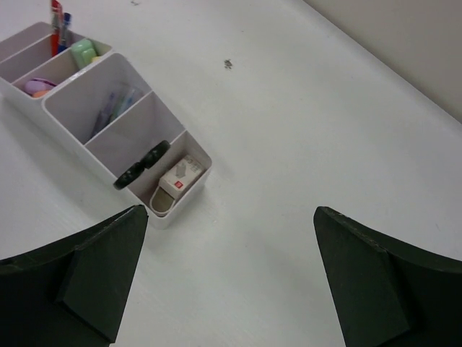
Query: How far across, left or right, is the blue pen near (65, 40) from the jaws (cm)? No need to be exact.
Result: left by 19cm
Query: From the fingertips, how far forward (along the gripper axis) is the blue pen near (65, 40) (cm)? No need to be exact.
Result: approx. 24cm
